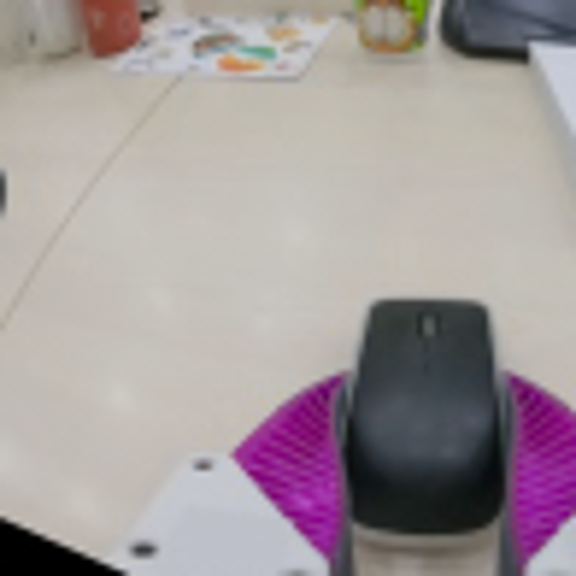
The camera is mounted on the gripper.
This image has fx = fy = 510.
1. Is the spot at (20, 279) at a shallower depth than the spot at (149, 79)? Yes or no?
Yes
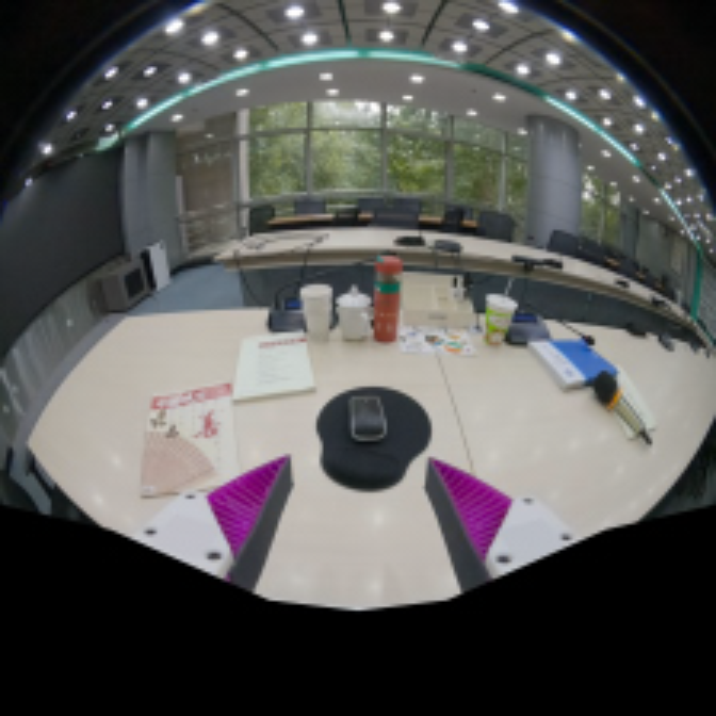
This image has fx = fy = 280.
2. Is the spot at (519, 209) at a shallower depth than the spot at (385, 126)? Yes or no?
No
